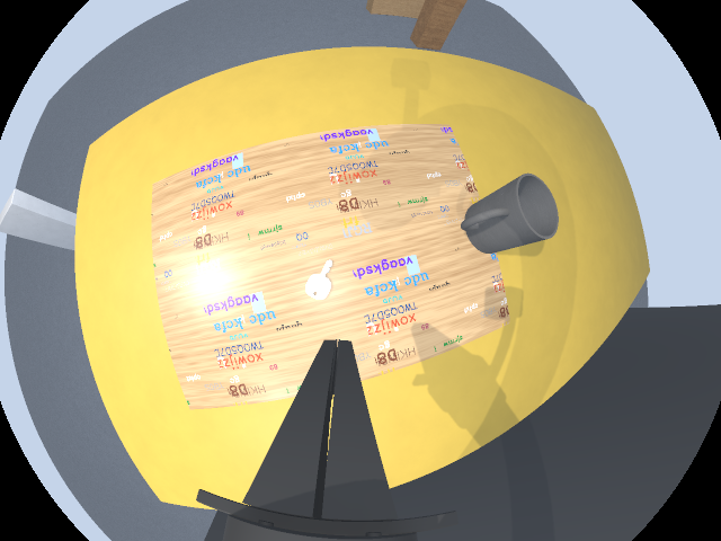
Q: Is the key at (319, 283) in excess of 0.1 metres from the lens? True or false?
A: True
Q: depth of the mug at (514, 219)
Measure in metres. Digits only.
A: 0.214
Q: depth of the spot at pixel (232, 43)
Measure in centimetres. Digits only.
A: 110.6
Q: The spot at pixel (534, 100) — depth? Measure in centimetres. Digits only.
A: 39.3
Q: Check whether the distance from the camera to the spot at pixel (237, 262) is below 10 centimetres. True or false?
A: False
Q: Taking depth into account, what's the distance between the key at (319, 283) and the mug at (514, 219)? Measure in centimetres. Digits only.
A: 22.9
